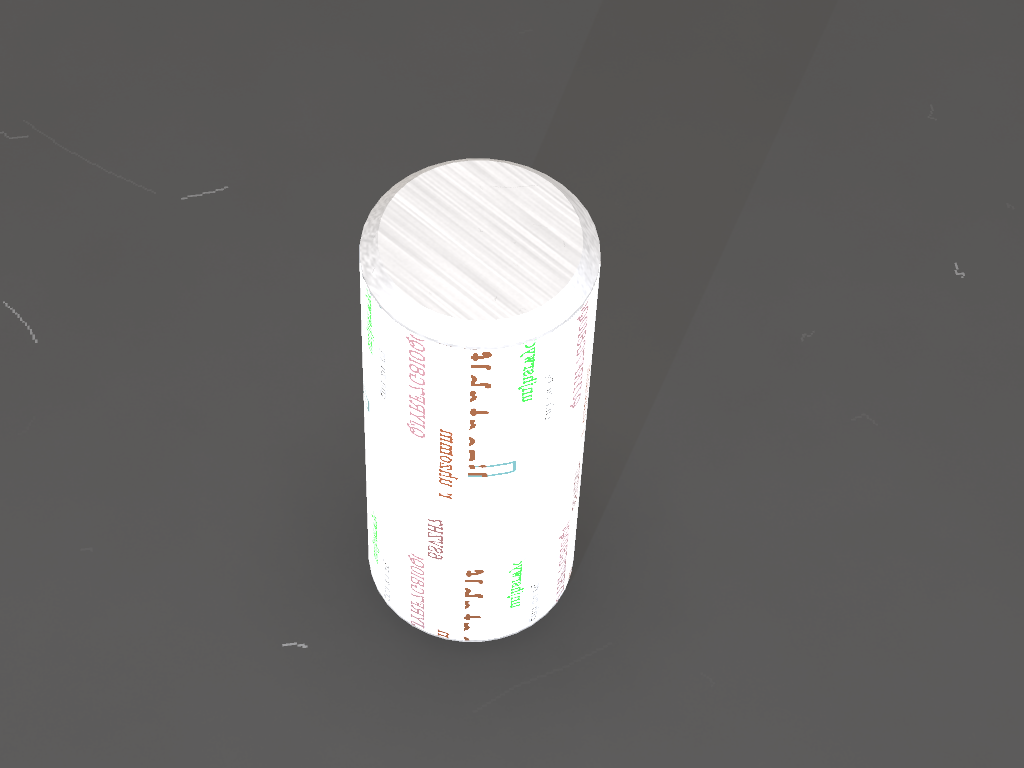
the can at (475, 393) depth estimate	22.3in
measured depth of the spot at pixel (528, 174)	22.6in
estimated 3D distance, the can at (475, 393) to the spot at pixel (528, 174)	2.0in
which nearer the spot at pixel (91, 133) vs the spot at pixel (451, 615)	the spot at pixel (451, 615)
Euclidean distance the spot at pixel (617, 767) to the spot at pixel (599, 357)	5.0in
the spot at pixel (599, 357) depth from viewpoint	28.1in
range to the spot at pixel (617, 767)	25.2in
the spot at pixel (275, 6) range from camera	31.0in
